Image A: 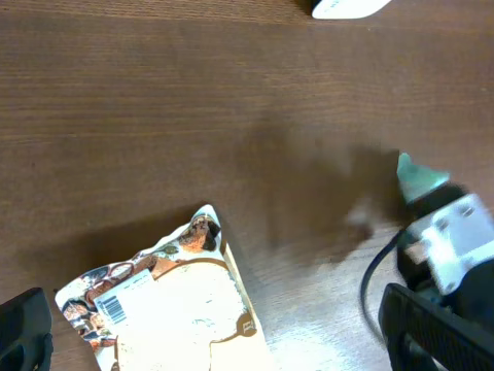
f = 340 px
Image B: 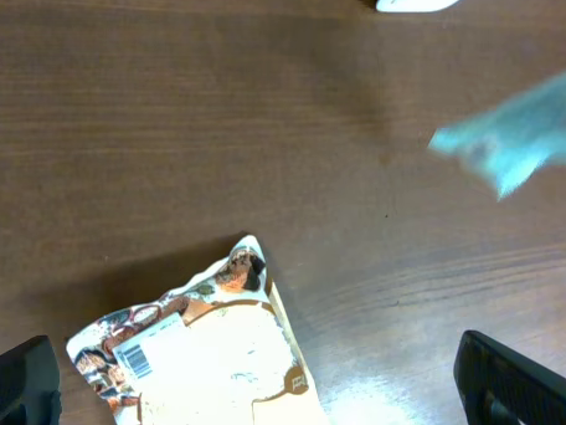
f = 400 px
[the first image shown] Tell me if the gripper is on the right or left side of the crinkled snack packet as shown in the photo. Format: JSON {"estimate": "right"}
